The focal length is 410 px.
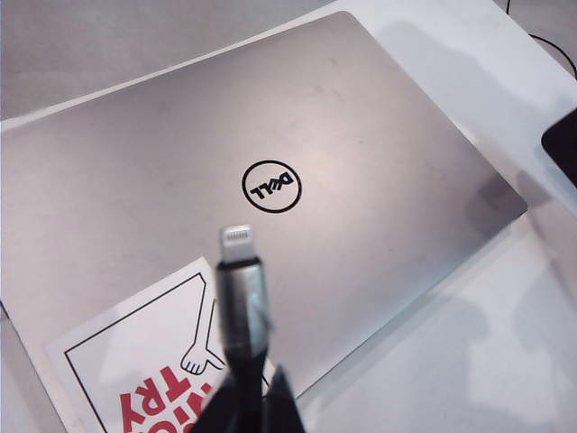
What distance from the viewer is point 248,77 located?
0.308m

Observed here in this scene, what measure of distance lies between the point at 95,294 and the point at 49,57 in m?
1.155

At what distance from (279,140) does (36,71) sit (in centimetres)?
109.4

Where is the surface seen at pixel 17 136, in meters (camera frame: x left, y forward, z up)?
(0.169, 0.249, 0.049)

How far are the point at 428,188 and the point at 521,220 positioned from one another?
92mm

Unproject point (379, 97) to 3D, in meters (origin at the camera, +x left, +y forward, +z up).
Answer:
(-0.066, 0.328, 0.096)

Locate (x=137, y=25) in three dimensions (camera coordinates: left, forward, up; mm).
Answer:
(471, 1220, 570)

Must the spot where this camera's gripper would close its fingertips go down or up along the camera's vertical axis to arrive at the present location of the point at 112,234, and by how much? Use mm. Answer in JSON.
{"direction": "up", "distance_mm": 28}

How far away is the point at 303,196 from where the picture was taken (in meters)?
0.274

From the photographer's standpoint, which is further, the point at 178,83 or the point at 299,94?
the point at 299,94

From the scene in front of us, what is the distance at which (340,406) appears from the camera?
0.239 m

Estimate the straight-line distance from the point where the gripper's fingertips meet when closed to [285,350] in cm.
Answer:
14.0

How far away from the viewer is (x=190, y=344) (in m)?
0.221

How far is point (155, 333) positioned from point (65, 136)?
0.136m

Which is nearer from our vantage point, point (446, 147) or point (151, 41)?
point (446, 147)

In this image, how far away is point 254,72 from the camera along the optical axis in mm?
311

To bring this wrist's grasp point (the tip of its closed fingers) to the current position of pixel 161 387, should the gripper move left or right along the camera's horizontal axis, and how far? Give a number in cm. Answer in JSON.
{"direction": "left", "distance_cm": 5.9}

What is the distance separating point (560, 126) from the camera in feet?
1.025

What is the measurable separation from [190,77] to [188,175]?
0.082 m

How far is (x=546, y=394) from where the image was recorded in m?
0.270

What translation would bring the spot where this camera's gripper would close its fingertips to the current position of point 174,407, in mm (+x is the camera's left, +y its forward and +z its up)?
(52, 112, -57)

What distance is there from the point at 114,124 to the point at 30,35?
1148mm

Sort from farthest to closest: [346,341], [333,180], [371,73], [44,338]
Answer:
[371,73] → [333,180] → [346,341] → [44,338]

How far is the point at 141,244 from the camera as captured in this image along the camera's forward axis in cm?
23.8

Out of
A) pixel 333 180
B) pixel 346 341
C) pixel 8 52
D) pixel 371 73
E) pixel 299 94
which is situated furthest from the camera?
pixel 8 52

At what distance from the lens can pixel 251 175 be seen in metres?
0.273
